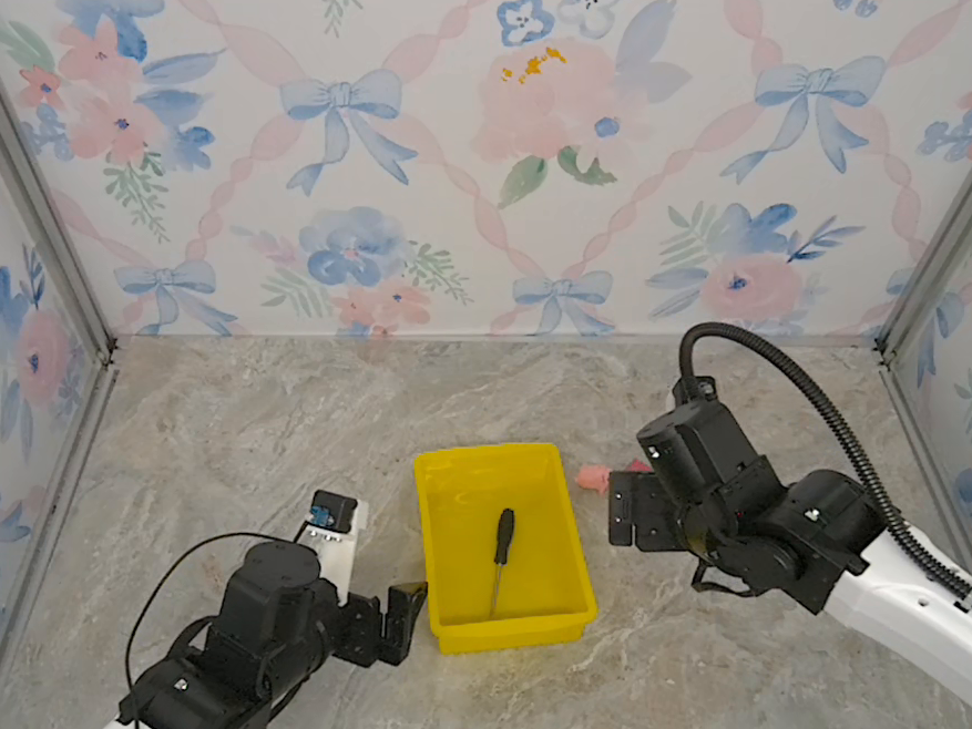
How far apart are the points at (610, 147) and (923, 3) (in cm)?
35.4
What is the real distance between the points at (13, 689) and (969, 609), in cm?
90.3
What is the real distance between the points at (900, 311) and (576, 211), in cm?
51.0
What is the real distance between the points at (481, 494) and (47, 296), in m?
0.64
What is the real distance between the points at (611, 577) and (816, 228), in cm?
55.6
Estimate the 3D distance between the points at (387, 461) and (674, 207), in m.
0.51
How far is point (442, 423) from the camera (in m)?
1.13
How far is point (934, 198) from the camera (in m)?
1.07
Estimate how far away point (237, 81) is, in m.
0.95
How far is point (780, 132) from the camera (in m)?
1.00
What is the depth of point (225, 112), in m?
0.98
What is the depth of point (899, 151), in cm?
102.3
